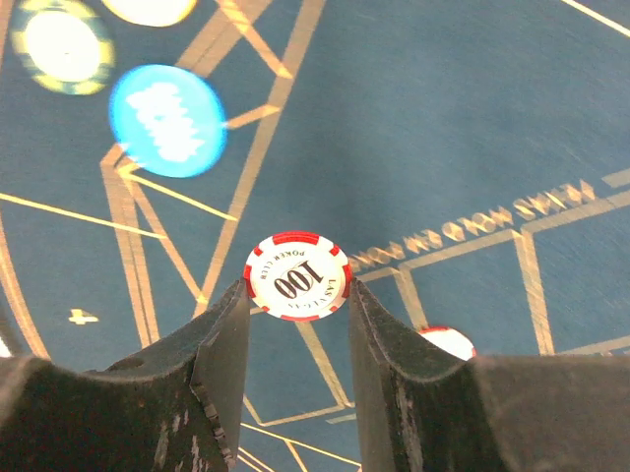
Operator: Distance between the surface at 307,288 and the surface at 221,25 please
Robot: 11.8 centimeters.
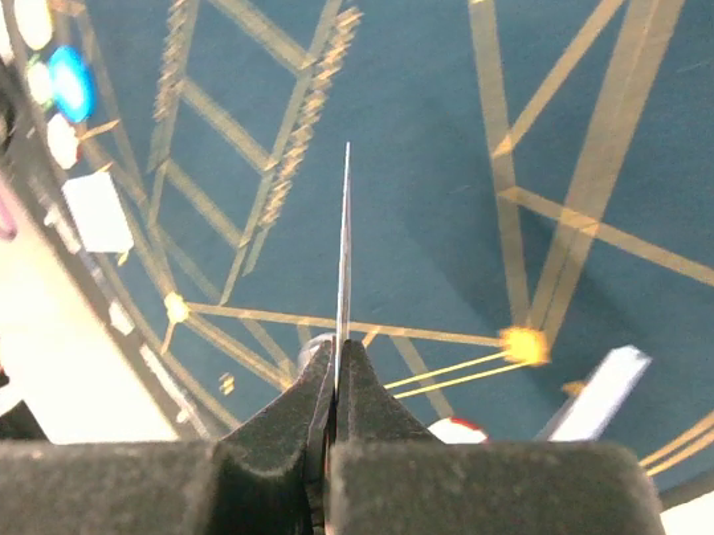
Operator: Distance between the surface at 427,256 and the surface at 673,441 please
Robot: 12.7 centimeters.
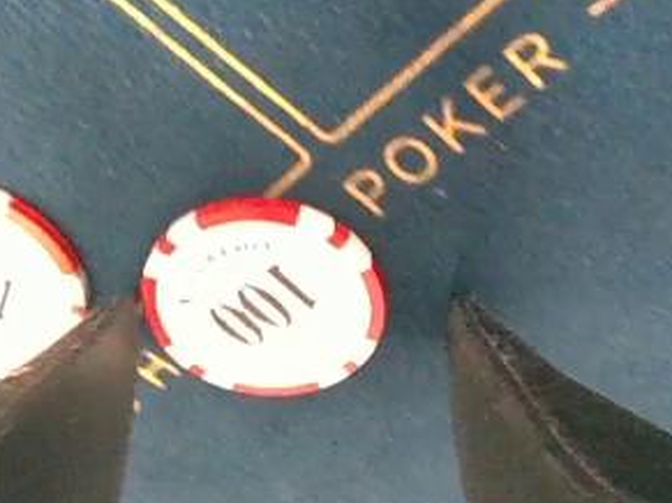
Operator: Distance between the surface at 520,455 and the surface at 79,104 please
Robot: 8.1 centimeters.
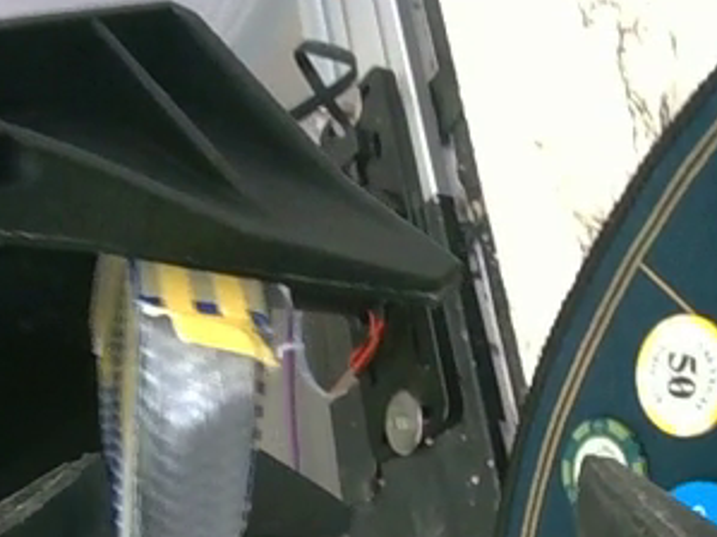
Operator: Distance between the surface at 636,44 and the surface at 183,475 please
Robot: 28.1 centimeters.
